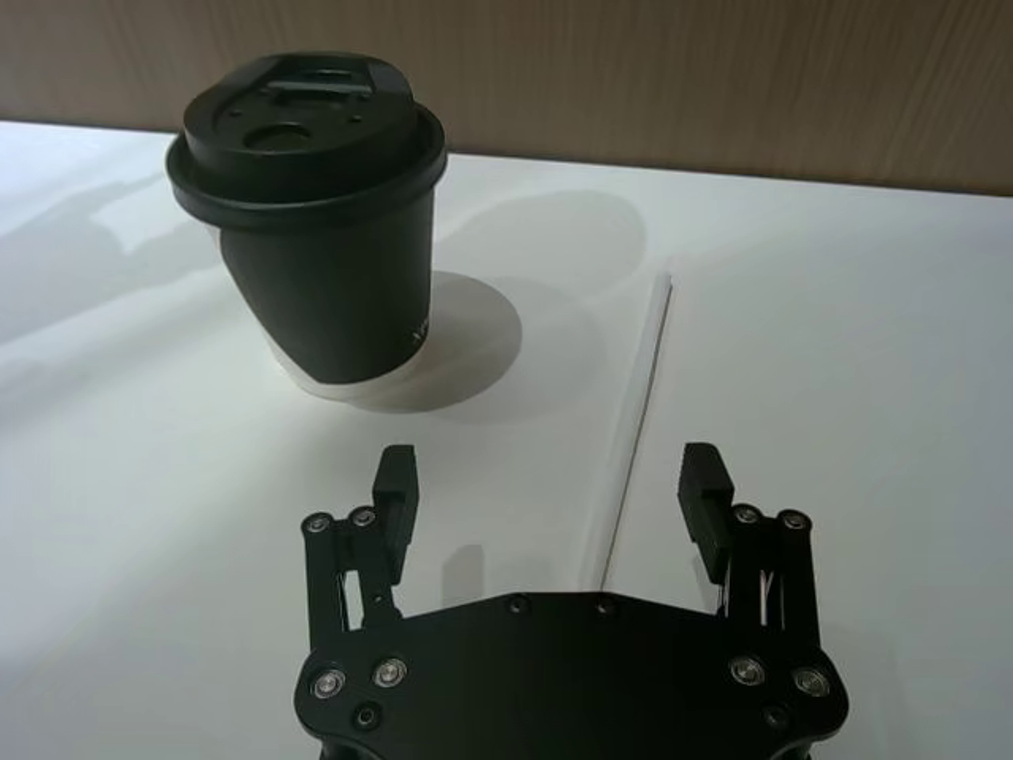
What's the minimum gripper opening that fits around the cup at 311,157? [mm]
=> 84
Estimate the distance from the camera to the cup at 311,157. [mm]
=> 177
